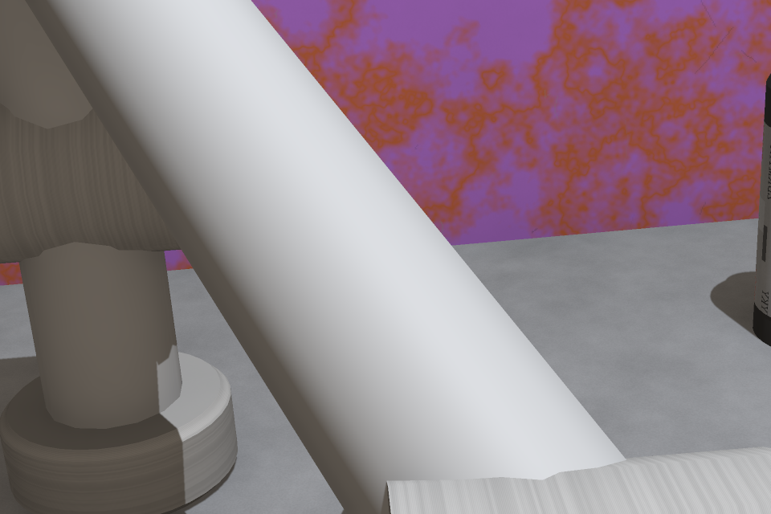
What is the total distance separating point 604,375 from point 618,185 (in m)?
0.192

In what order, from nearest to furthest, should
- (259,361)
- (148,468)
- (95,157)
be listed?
(259,361) → (95,157) → (148,468)

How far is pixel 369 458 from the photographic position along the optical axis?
24.7 centimetres

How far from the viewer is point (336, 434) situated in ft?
0.838

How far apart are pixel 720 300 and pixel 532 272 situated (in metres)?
0.106

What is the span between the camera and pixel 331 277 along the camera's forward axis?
0.265 metres

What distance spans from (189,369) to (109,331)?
0.064 m

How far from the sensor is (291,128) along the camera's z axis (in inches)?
11.56

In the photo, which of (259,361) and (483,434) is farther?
(259,361)

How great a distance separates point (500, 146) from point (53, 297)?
0.329 meters

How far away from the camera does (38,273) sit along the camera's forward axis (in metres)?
0.457

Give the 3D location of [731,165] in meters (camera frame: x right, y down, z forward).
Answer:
(0.207, -0.055, 0.729)

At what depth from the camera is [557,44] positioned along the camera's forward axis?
0.693 meters

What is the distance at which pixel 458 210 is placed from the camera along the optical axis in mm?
725

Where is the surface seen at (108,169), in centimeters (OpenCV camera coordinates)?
(-9.8, -3.1, 43.1)

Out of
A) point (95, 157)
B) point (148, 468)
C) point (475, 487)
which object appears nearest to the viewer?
point (475, 487)

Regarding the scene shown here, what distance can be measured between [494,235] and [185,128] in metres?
0.446

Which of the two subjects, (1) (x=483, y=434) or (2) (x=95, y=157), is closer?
(1) (x=483, y=434)

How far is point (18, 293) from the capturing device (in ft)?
2.309

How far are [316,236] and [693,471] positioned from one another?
0.096 meters

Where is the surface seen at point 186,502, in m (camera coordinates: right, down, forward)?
(-0.078, 0.097, 0.480)

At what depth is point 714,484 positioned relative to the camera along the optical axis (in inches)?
8.87

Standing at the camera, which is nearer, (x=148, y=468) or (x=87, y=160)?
(x=87, y=160)
